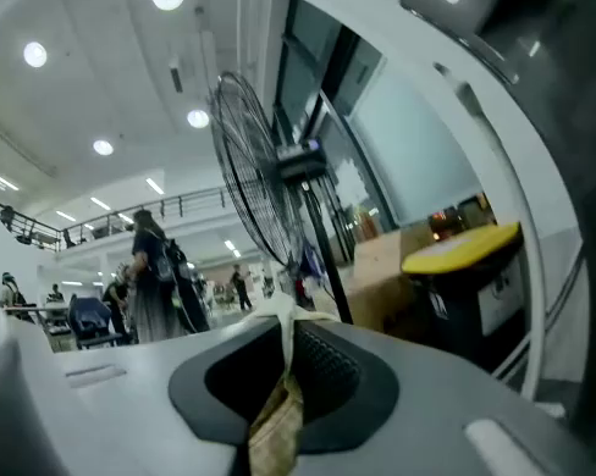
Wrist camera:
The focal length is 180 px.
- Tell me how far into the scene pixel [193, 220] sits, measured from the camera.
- ~450.3 cm
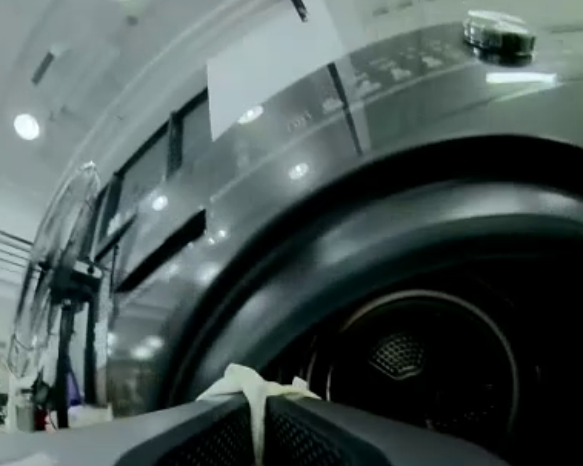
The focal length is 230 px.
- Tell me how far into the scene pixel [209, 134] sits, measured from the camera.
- ~280.5 cm
